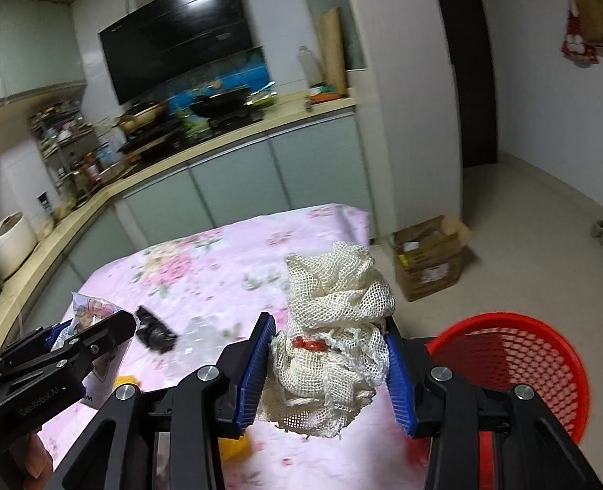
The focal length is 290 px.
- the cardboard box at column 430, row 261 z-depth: 1.028 meters
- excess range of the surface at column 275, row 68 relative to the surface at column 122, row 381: 1.127 meters
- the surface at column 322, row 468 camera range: 0.183 meters
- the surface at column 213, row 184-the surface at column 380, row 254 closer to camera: the surface at column 213, row 184
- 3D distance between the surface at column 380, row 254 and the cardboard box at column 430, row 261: 0.396 meters
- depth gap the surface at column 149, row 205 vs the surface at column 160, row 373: 0.871 meters
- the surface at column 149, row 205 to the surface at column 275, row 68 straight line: 1.021 meters
